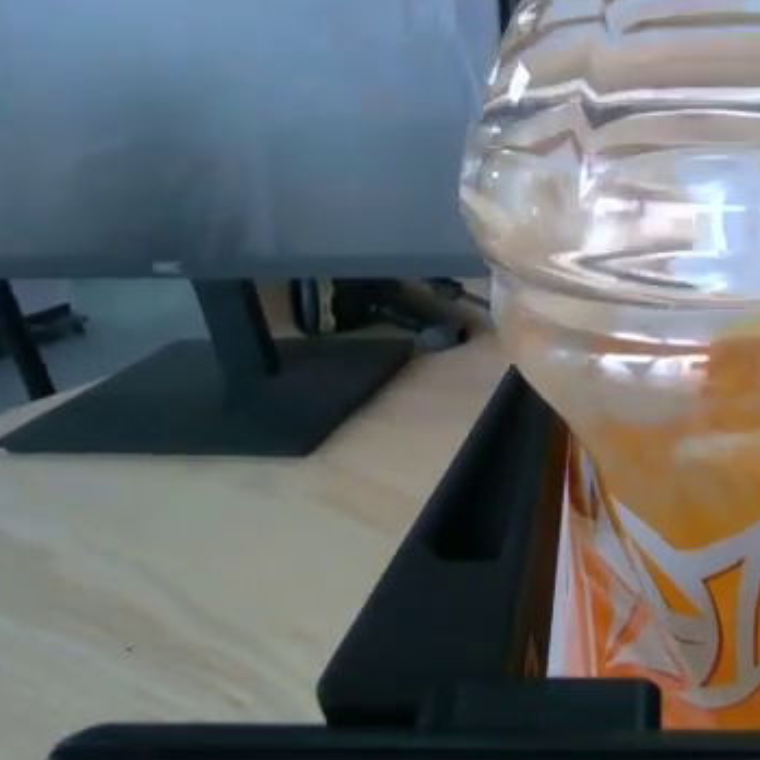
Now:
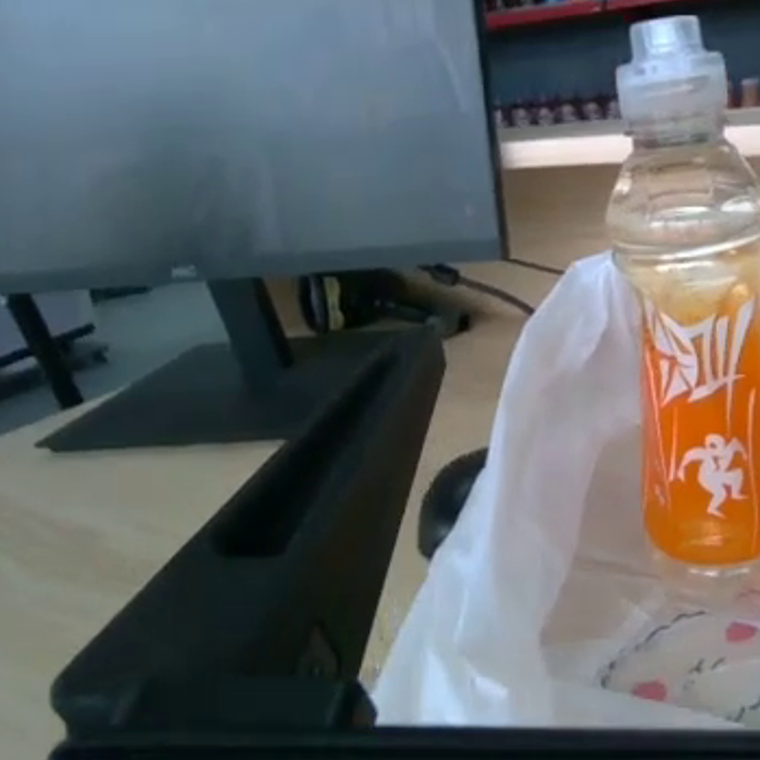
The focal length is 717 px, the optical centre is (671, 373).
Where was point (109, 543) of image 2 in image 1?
[63, 570]
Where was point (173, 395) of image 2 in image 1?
[146, 397]
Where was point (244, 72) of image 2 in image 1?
[247, 60]
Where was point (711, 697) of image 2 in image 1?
out of view
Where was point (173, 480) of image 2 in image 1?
[139, 497]
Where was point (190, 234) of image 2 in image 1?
[176, 228]
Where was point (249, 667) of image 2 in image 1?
on the gripper
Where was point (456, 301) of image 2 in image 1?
[455, 313]
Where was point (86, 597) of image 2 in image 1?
[29, 637]
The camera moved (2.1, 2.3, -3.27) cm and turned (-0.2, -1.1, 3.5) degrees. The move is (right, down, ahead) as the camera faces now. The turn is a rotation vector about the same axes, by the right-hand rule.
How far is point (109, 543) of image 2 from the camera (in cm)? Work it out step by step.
Same point in image 1: (63, 570)
Lens distortion: small
With the camera's turn undone = (63, 570) rotated by (0.2, 1.1, -3.5) degrees = (100, 600)
Shift in y = 600 - 543 = 57 px
Pixels from centre = 600 - 373 = 227 px
Depth = (focal length * move down - pixels from centre * move ahead) / shift = (717 * 2.3 - 227 * (-3.27)) / 57 = (1649.1 - (-742.29)) / 57 = 2391.39 / 57 = 42.0 cm
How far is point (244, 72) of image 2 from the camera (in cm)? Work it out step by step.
Same point in image 1: (247, 60)
Lens distortion: small
With the camera's turn undone = (247, 60) rotated by (0.2, 1.1, -3.5) degrees = (247, 86)
Shift in y = 86 - 72 = 14 px
Pixels from centre = 86 - 373 = -287 px
Depth = (focal length * move down - pixels from centre * move ahead) / shift = (717 * 2.3 - (-287) * (-3.27)) / 14 = (1649.1 - 938.49) / 14 = 710.61 / 14 = 50.8 cm
